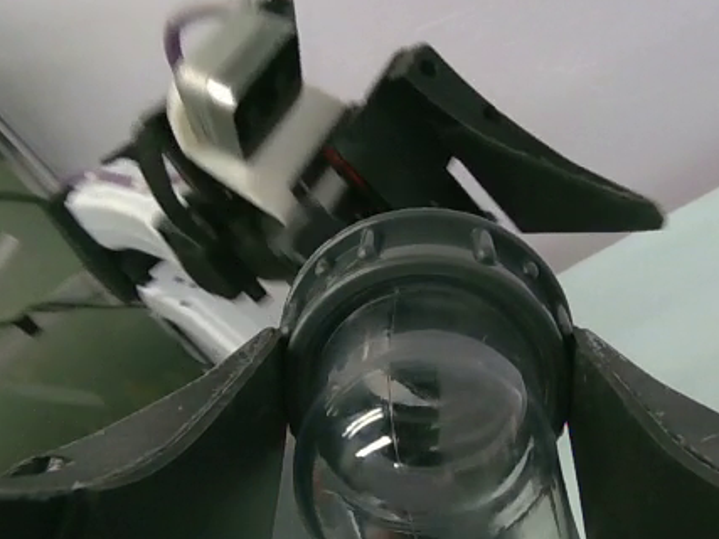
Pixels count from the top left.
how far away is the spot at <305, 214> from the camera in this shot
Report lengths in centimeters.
24.9 cm
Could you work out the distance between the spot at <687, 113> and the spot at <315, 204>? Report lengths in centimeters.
65.7 cm
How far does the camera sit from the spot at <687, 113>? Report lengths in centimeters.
74.1 cm
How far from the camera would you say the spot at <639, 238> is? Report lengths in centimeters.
75.2 cm
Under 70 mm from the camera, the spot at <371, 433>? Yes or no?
No
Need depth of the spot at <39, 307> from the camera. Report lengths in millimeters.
879 mm
